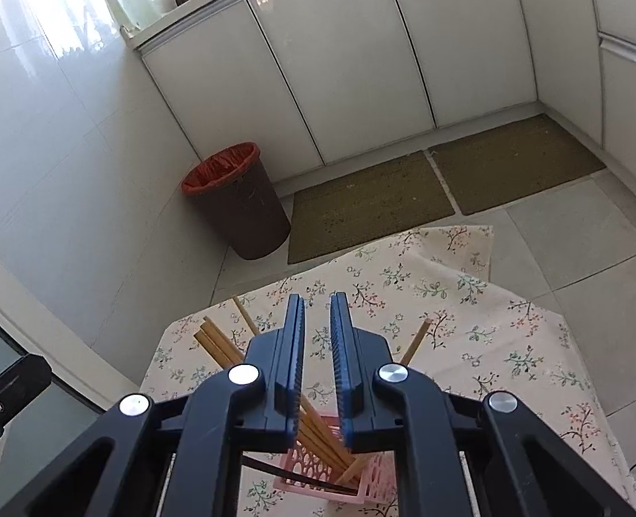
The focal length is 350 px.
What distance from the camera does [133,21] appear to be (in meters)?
0.846

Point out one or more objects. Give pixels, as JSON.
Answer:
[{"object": "black chopstick", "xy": [298, 477]}]

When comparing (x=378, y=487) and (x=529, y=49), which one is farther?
(x=529, y=49)

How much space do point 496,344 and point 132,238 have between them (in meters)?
0.804

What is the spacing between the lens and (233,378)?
81 millimetres

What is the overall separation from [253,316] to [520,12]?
3.733 ft

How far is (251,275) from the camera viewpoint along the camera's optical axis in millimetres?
1070

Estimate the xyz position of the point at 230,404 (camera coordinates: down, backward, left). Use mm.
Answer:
(33, -73, 19)

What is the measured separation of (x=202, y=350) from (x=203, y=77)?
85.6cm

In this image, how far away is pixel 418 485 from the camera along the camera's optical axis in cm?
5.2

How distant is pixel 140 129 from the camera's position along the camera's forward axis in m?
0.891

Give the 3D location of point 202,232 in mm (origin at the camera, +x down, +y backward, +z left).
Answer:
(-79, -1109, 375)

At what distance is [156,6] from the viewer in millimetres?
998

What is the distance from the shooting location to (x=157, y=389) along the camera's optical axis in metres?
0.510

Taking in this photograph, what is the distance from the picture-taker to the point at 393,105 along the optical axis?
1.041 m

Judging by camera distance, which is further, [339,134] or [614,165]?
[339,134]

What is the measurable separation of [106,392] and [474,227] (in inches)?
26.34

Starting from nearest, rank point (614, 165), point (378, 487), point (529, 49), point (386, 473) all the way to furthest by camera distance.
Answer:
point (378, 487) < point (386, 473) < point (614, 165) < point (529, 49)
